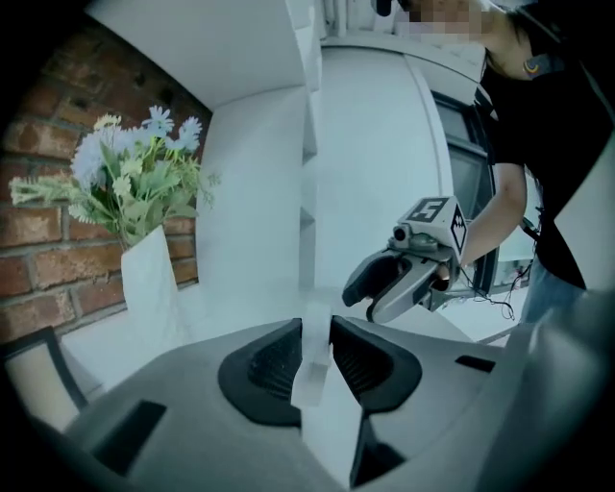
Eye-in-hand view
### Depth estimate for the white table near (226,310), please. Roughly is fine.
Roughly 265 millimeters

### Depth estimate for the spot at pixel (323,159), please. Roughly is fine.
Roughly 477 millimeters

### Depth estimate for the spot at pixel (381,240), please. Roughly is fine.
Roughly 486 millimeters

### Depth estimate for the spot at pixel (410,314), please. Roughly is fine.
Roughly 303 millimeters

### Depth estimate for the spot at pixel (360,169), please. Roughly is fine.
Roughly 472 millimeters

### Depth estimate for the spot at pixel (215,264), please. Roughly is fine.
Roughly 259 millimeters

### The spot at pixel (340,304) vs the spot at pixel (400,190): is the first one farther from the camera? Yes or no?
No

